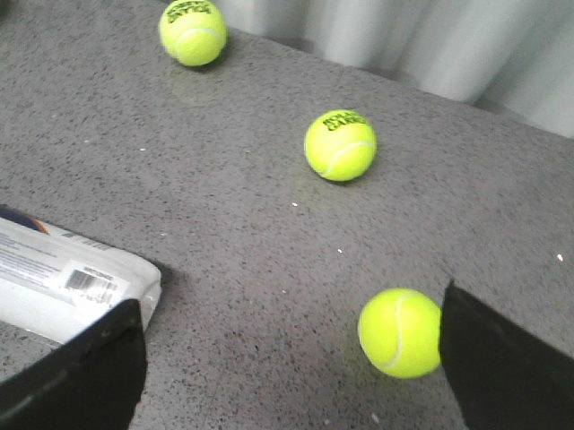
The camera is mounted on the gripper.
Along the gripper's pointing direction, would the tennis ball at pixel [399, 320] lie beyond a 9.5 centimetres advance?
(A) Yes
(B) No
(A) Yes
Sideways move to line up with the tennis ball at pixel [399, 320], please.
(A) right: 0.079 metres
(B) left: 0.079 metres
(A) right: 0.079 metres
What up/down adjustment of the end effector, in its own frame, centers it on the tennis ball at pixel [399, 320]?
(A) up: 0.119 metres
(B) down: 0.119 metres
(B) down: 0.119 metres
